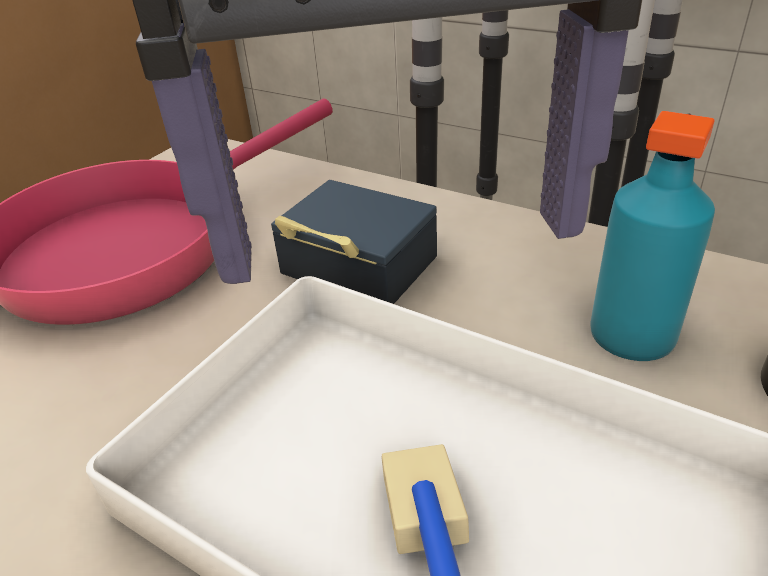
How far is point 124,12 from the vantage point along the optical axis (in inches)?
71.55

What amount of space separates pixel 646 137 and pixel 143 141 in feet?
4.861

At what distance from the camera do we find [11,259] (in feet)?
2.288

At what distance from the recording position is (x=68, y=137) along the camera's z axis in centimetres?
177.6

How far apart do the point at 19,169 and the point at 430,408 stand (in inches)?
62.88

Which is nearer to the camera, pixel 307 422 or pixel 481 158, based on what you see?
pixel 307 422

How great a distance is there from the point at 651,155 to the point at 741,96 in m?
0.248

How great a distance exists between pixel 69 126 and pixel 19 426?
1491 millimetres

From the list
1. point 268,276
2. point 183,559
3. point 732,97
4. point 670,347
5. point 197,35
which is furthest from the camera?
point 732,97

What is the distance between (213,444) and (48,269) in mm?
331

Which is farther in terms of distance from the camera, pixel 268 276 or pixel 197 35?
pixel 268 276

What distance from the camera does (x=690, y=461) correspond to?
0.442 meters

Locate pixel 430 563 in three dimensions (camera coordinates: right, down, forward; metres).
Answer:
(0.025, 0.149, 0.348)

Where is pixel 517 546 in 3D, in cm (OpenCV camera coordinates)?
(8.3, 16.1, 40.1)

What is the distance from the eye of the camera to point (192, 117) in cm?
18.6

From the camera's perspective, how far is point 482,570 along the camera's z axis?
0.390 metres

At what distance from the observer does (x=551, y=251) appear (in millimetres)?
661

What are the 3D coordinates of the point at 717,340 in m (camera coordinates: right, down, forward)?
(0.282, 0.044, 0.544)

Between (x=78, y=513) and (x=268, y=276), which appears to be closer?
(x=78, y=513)

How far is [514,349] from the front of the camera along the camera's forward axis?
47.9 centimetres

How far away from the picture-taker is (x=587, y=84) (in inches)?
7.86

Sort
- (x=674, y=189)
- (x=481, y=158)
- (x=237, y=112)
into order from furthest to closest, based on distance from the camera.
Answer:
1. (x=237, y=112)
2. (x=481, y=158)
3. (x=674, y=189)

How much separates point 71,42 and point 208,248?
138.6 centimetres
